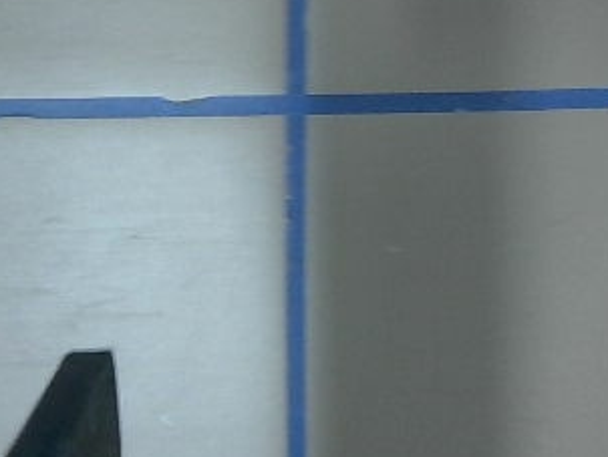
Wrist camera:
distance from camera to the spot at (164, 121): 17.7 in.
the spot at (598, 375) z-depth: 19.2 in.
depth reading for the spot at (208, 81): 17.5 in.
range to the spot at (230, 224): 18.3 in.
